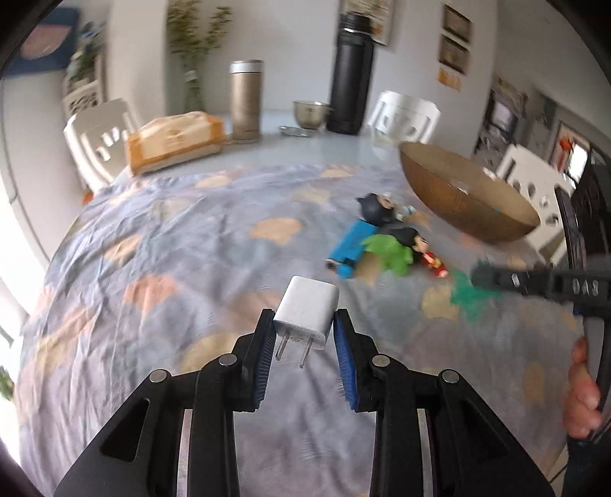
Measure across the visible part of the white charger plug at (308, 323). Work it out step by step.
Real size ≈ 2.7 cm
Endpoints: (275, 313), (329, 330)
Size in the image = √((329 - 275)² + (330 - 313)²) = 57 px
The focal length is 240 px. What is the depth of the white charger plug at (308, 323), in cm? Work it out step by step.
Distance = focal length × real size / size in the image = 240 × 2.7 / 57 = 11.4 cm
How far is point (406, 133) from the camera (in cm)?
75.5
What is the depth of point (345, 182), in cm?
34.6
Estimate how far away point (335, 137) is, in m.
0.575
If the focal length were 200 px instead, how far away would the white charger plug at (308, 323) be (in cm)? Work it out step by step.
Distance = focal length × real size / size in the image = 200 × 2.7 / 57 = 9.5 cm
